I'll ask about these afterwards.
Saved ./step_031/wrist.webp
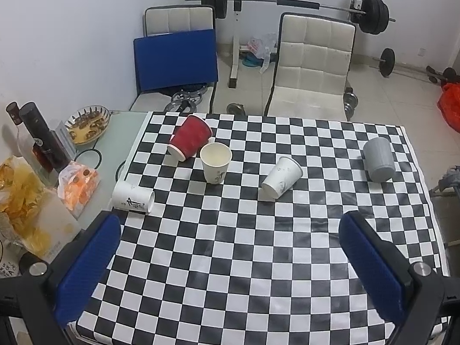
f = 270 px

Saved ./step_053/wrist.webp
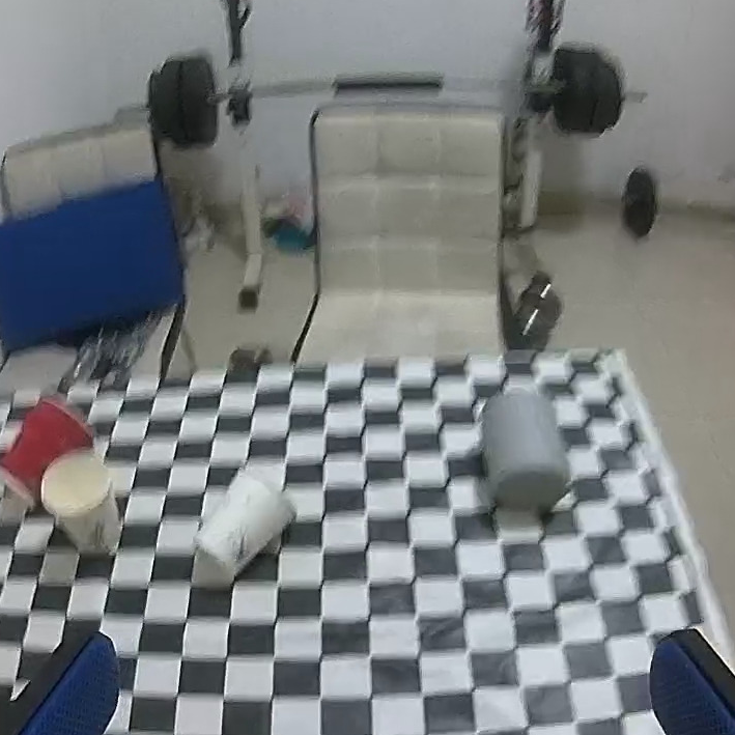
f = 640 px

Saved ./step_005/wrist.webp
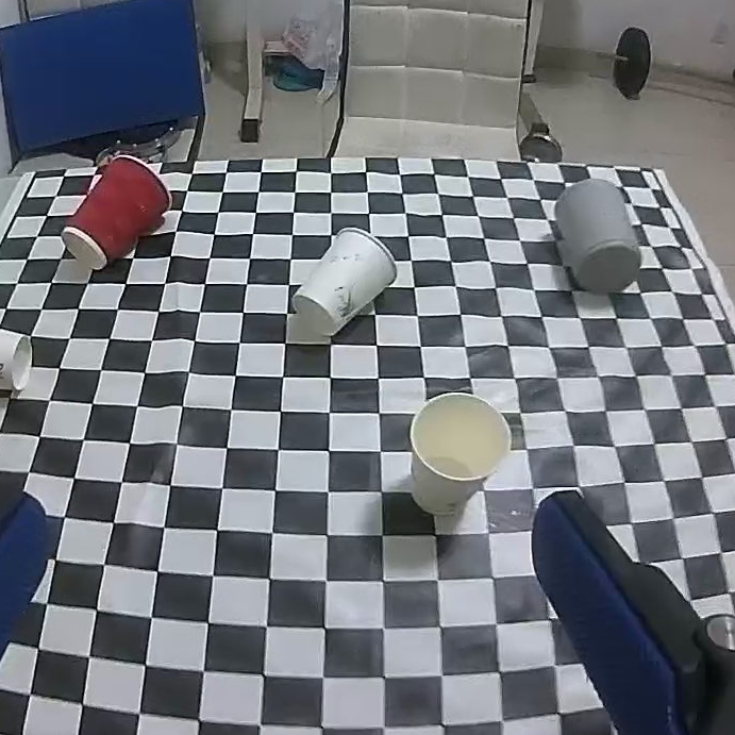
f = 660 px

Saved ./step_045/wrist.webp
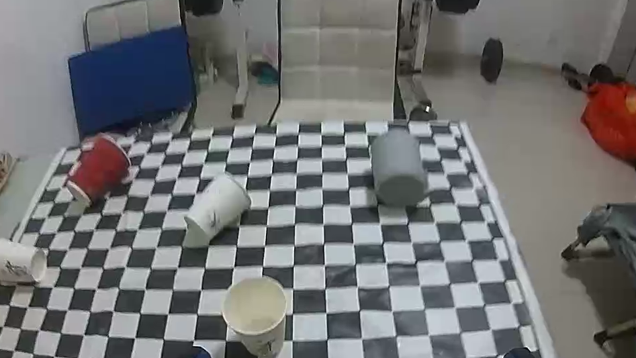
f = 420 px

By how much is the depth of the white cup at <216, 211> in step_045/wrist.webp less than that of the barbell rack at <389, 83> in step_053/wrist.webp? 120.7 centimeters
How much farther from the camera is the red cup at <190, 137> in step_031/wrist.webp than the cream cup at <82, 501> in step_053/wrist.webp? 12.9 centimeters
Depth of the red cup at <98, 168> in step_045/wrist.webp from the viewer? about 62.6 centimeters
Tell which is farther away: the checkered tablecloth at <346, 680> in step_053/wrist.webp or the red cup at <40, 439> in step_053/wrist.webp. the red cup
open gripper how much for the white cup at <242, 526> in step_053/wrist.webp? about 6.4 centimeters
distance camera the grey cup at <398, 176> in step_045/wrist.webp about 62.5 centimeters
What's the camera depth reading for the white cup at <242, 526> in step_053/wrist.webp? about 58.6 centimeters
